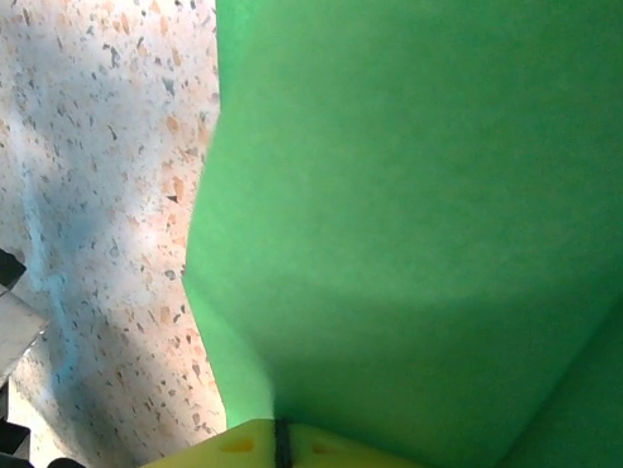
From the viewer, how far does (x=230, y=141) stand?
79mm

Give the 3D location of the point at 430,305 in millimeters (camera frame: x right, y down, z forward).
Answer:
(15, 9, 65)

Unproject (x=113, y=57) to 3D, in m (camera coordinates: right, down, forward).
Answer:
(-0.039, -0.034, 0.095)

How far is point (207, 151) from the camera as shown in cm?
8.5

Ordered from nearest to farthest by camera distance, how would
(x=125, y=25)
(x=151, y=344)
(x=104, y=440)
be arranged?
(x=125, y=25), (x=151, y=344), (x=104, y=440)

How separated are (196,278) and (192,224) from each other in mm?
11

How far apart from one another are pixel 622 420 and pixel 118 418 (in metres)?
0.127

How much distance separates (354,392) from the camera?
0.077m

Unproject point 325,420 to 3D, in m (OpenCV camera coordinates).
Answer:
(0.002, 0.032, 0.083)

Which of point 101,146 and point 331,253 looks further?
point 101,146

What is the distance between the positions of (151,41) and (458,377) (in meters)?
0.074

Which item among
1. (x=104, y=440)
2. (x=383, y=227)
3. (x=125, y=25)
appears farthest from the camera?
(x=104, y=440)

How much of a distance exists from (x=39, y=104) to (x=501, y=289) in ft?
0.374

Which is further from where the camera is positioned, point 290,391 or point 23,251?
point 23,251

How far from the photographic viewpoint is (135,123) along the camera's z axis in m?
0.096

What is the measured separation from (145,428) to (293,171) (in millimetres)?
93

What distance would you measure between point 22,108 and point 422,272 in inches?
4.53

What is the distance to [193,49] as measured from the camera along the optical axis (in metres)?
0.081

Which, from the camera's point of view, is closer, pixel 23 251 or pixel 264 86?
pixel 264 86

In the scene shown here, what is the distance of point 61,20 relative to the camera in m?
0.103

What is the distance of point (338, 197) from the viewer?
69 mm

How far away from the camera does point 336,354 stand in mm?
76

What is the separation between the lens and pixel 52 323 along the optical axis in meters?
0.151
